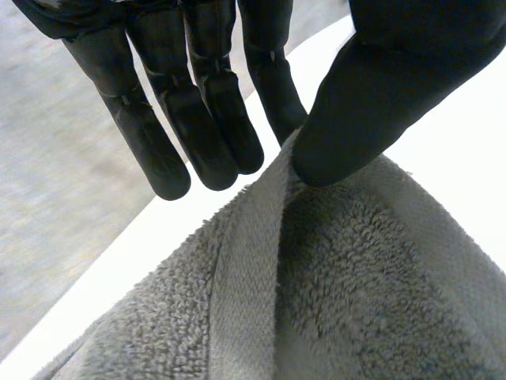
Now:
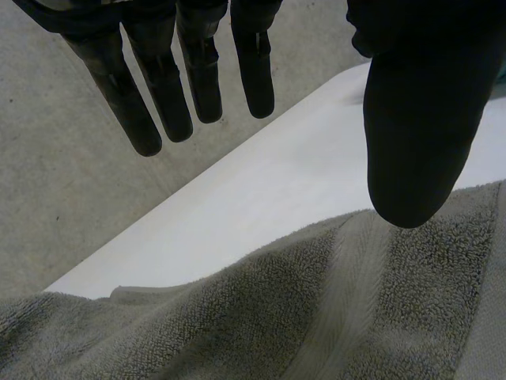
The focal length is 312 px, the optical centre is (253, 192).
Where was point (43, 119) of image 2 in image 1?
out of view
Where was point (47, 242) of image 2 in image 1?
out of view
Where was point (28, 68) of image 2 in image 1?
out of view
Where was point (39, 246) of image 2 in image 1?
out of view
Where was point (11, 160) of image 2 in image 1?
out of view
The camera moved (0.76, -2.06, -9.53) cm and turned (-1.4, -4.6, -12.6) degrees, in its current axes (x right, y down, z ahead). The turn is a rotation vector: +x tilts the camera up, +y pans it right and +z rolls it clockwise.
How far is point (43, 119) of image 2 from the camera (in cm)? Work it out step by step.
Match in image 1: out of view, so can't triangulate
Depth by eye ≈ 58.3 cm
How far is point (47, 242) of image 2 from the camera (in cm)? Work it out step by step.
Match in image 1: out of view, so can't triangulate
Depth by eye ≈ 60.6 cm
